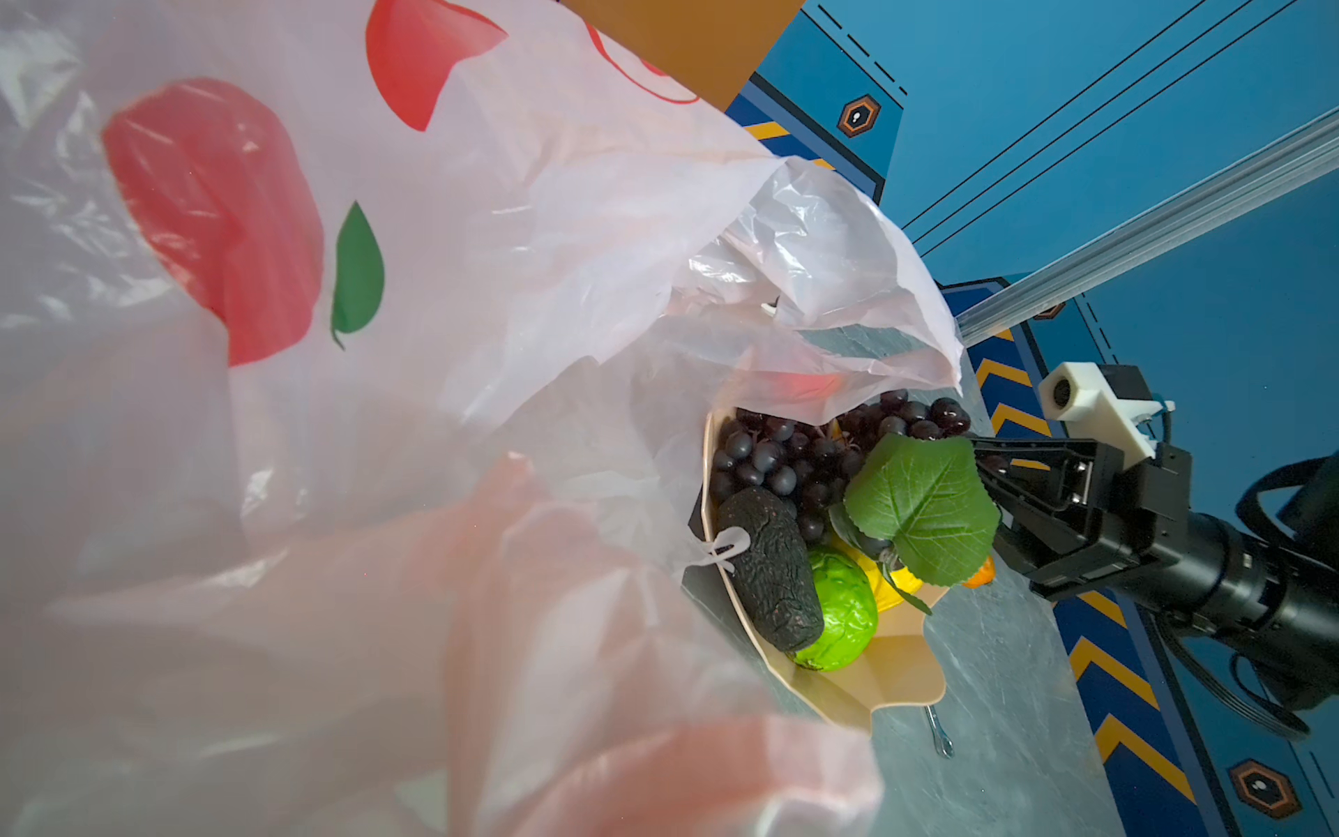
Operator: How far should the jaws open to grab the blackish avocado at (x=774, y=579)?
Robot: approximately 46 mm
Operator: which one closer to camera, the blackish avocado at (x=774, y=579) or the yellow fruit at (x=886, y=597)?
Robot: the blackish avocado
